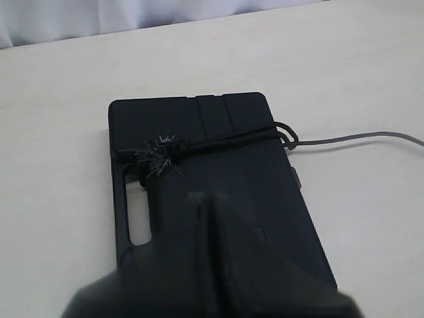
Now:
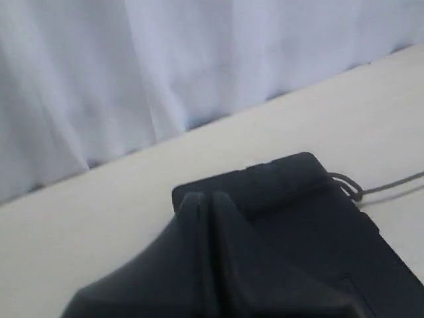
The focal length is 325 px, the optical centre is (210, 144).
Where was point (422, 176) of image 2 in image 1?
[353, 136]
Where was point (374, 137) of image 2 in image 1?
[325, 86]
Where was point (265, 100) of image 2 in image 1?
[232, 13]
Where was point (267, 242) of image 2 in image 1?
[200, 180]
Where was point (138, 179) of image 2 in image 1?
[73, 74]
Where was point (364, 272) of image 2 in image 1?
[278, 225]
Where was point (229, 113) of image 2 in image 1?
[190, 19]
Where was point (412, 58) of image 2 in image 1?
[387, 5]
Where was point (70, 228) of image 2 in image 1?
out of view
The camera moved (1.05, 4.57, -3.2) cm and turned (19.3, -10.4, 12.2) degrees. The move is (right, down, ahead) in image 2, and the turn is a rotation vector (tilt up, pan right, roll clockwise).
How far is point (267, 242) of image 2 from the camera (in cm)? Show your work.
Match in image 1: (200, 180)
Lens distortion: small
Corrected for the turn = (200, 180) rotated by (-19.3, 10.4, -12.2) degrees = (283, 295)
Parallax in y = 295 - 242 = 53 px
Pixels from centre = 295 - 144 = 151 px
Depth = (focal length × move down - pixels from centre × move ahead) / parallax = (325 × 4.57 - 151 × (-3.2)) / 53 = (1485.25 - (-483.2)) / 53 = 1968.45 / 53 = 37.1 cm
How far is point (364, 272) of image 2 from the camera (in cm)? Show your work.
Match in image 1: (278, 225)
Lens distortion: small
Corrected for the turn = (278, 225) rotated by (-19.3, 10.4, -12.2) degrees = (392, 339)
Parallax in y = 339 - 272 = 67 px
Pixels from centre = 339 - 144 = 195 px
Depth = (focal length × move down - pixels from centre × move ahead) / parallax = (325 × 4.57 - 195 × (-3.2)) / 67 = (1485.25 - (-624)) / 67 = 2109.25 / 67 = 31.5 cm
